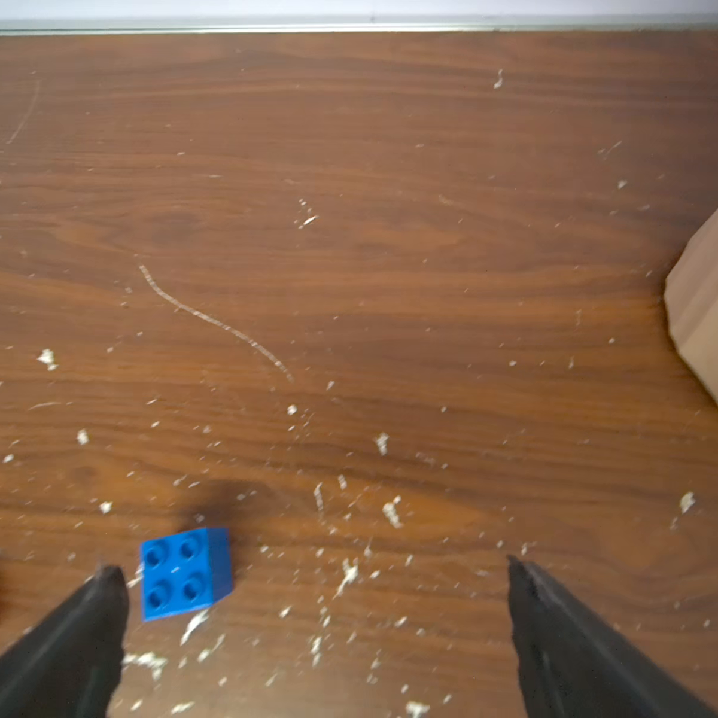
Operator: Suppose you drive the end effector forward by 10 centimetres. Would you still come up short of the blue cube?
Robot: no
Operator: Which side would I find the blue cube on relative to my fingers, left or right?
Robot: left
